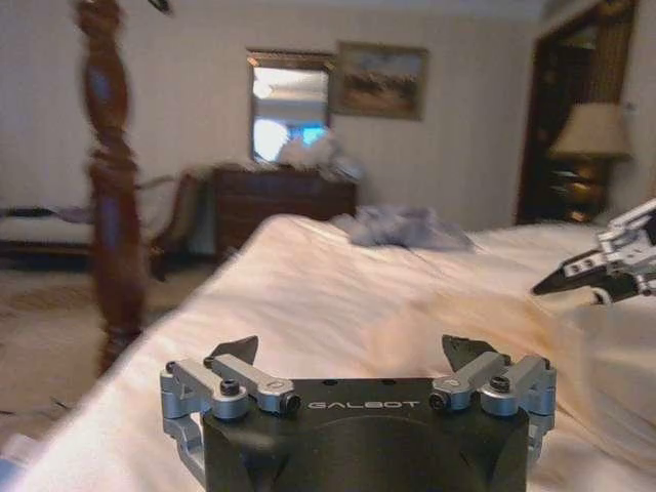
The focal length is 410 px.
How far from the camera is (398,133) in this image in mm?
3522

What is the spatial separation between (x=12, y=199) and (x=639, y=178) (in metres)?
4.636

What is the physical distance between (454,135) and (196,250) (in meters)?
2.492

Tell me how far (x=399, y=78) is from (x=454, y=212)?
1.267m

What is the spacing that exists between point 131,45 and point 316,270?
3401 millimetres

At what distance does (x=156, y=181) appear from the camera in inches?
136.90

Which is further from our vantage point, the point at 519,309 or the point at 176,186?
the point at 176,186

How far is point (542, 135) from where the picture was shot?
339.8cm

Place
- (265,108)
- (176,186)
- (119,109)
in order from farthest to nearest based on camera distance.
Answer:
(265,108)
(176,186)
(119,109)

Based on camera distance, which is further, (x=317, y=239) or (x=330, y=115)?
(x=330, y=115)

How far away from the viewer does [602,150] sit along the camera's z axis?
7.467ft

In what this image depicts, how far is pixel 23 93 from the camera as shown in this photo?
3311 millimetres

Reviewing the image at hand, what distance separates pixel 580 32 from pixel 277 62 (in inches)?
91.68

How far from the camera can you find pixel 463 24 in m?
3.393

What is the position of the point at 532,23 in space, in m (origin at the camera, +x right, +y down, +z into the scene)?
(1.719, -1.942, 3.420)

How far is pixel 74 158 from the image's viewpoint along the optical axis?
341.8 cm

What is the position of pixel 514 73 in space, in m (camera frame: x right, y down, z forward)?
(1.588, -1.539, 3.480)

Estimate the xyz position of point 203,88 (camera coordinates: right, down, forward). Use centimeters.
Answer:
(-106.8, -136.2, 337.7)

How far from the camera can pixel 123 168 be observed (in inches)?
27.91

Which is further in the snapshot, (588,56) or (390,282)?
(588,56)

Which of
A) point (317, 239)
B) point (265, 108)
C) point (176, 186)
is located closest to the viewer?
point (317, 239)

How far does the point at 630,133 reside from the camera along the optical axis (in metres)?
2.379

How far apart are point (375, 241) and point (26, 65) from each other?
12.000ft
